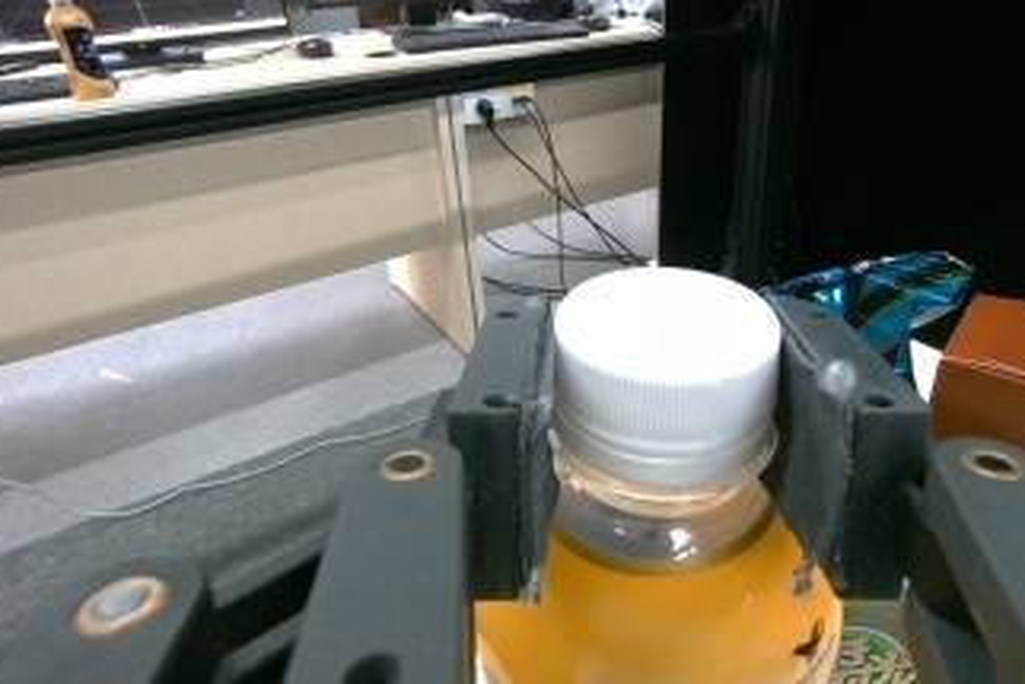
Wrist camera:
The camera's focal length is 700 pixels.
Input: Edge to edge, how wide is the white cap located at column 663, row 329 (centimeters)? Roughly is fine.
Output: Around 3 centimeters
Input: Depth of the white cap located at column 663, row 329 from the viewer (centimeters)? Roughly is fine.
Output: Around 9 centimeters
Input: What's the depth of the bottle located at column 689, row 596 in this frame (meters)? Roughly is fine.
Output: Around 0.08 meters
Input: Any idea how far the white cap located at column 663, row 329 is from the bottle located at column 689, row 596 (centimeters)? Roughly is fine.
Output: Around 3 centimeters
